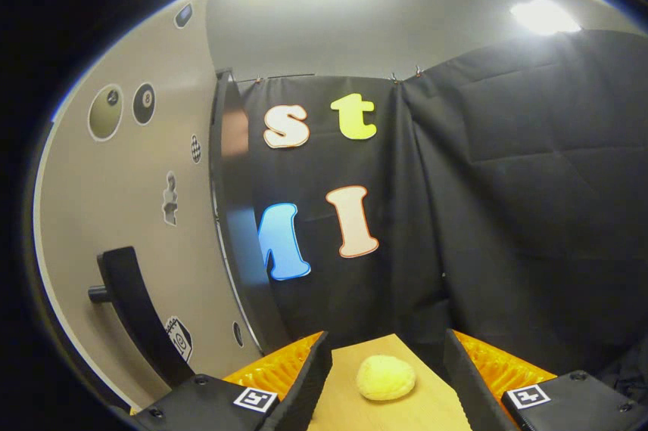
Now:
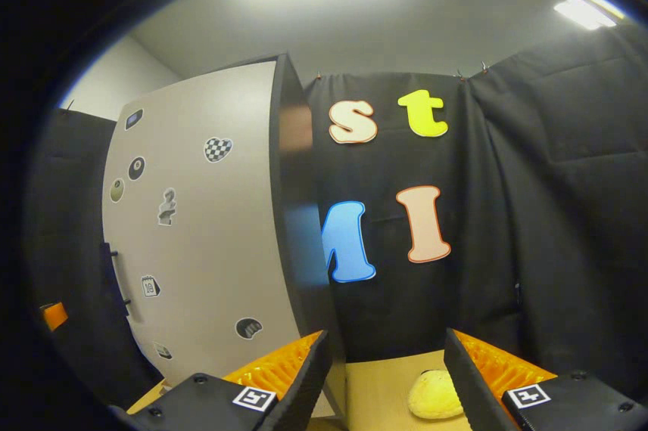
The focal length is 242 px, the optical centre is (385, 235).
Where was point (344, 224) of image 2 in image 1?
[279, 225]
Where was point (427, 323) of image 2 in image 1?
[362, 313]
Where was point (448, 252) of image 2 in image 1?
[376, 247]
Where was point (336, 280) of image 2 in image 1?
[275, 278]
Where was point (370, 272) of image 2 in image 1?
[305, 269]
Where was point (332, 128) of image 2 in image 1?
[267, 133]
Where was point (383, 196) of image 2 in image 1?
[314, 197]
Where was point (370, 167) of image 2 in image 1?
[302, 170]
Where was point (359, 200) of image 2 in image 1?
[291, 202]
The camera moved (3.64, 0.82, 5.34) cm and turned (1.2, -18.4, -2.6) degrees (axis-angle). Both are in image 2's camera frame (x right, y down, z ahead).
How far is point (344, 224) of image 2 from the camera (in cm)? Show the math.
Match in image 1: (279, 225)
Lens distortion: too large to triangulate
Depth by eye ~ 82.5 cm
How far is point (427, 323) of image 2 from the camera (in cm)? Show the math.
Match in image 1: (362, 313)
Lens distortion: too large to triangulate
Depth by eye ~ 87.0 cm
